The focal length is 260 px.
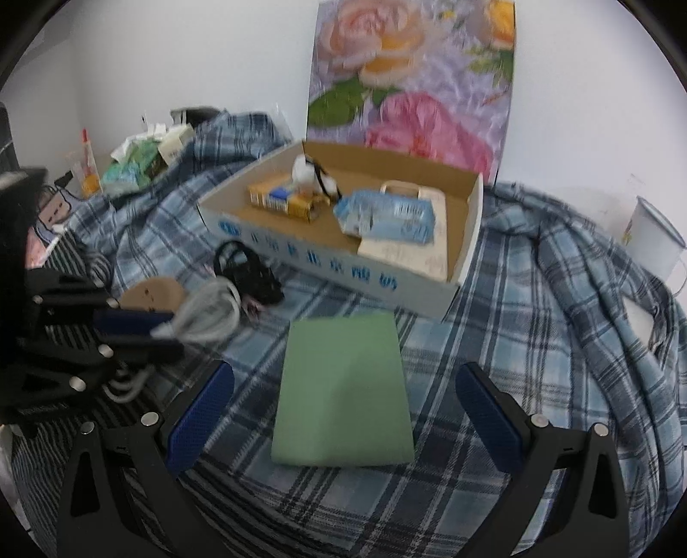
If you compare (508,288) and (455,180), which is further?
(455,180)

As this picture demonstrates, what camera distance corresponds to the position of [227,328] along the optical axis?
163 millimetres

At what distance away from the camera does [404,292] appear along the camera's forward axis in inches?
6.54

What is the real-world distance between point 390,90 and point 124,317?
1.240 feet

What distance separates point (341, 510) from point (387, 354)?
0.093 m

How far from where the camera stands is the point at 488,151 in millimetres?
253

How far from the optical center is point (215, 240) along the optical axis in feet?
0.794

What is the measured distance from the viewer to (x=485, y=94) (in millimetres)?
217

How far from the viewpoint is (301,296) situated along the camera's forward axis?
0.193 meters

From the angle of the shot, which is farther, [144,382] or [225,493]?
[144,382]

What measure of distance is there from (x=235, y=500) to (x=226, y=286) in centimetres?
13.2

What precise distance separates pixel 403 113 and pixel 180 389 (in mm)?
378

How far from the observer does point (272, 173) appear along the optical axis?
294 mm

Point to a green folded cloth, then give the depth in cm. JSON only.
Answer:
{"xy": [344, 391], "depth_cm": 13.3}

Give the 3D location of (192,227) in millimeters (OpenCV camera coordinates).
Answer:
(-182, -72, 278)

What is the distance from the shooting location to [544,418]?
5.8 centimetres

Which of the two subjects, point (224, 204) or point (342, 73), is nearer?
point (224, 204)

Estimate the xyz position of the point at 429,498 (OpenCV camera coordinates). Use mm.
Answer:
(43, 106, 95)
